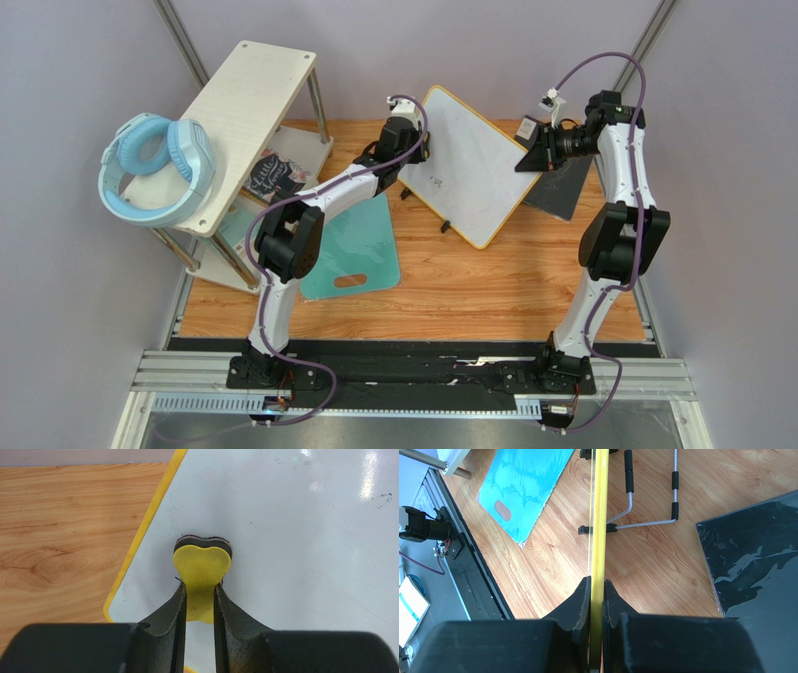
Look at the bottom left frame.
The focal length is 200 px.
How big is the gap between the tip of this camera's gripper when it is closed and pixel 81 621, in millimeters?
186

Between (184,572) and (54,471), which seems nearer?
(184,572)

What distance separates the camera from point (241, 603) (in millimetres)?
166

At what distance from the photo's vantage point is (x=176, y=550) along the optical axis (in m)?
0.128

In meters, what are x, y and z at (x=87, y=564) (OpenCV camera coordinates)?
(-0.153, 0.002, 0.269)

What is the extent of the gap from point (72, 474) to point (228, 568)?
0.302m

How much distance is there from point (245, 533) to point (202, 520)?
0.030 meters

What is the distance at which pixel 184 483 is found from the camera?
0.123 meters

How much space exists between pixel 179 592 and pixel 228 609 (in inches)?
1.54

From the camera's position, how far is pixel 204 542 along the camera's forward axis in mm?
129

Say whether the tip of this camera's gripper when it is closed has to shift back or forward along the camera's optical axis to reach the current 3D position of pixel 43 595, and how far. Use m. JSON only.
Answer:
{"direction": "forward", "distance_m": 0.096}

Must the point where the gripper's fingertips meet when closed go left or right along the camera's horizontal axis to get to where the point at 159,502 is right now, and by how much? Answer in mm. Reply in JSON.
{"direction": "left", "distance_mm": 27}

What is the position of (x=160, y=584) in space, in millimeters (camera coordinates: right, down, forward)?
(-34, 17, 166)

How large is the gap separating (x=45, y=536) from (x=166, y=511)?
0.744 feet

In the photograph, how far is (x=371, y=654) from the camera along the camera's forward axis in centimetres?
3.2

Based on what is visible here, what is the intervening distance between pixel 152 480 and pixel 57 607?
22.8 centimetres

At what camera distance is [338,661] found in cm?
3.1

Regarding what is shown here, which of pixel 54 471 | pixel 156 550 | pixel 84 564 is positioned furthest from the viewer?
pixel 54 471

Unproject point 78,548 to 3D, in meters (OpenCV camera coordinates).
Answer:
(-0.167, -0.020, 0.271)

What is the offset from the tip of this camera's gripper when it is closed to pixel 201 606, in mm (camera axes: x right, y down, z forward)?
(0, 12, -3)

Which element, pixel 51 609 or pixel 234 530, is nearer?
pixel 234 530

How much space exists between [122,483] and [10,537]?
0.163 meters

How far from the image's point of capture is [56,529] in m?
0.271

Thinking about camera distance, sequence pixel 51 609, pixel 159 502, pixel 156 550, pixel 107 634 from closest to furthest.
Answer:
1. pixel 107 634
2. pixel 159 502
3. pixel 156 550
4. pixel 51 609

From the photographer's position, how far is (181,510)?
5.14 inches

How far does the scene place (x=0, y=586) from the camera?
236 mm
